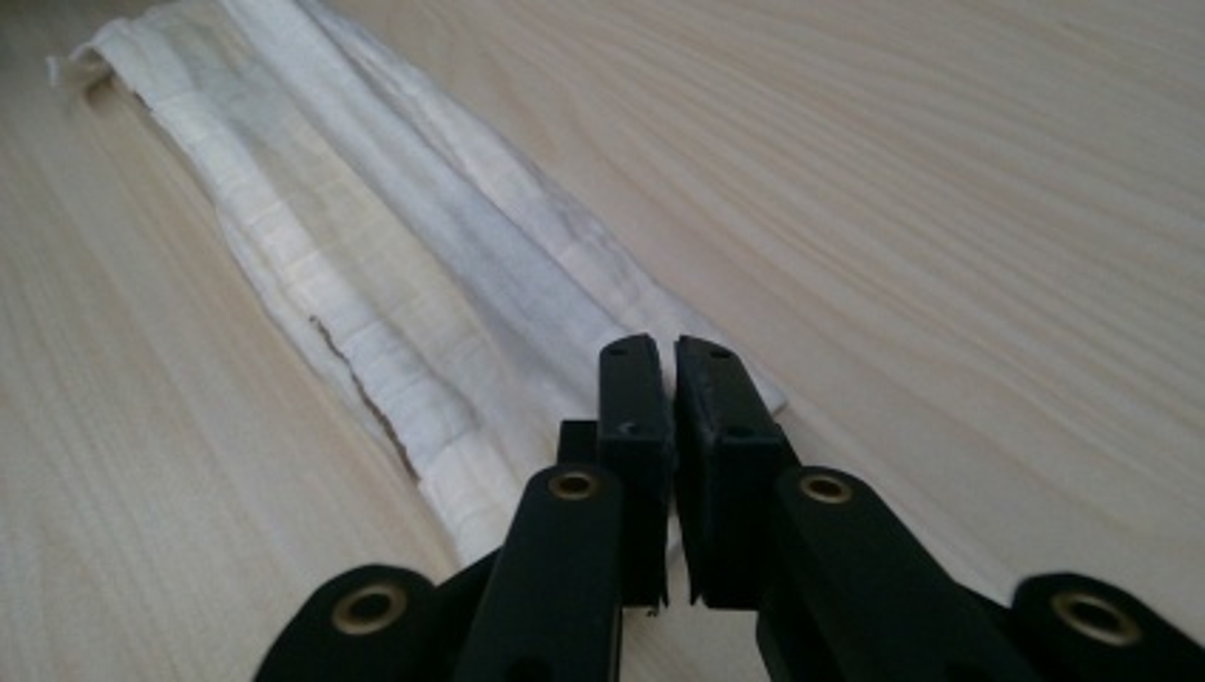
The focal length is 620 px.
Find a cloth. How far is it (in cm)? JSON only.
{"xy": [444, 279], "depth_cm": 17.9}
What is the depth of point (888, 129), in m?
0.212
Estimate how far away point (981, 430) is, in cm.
15.5
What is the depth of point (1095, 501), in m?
0.145
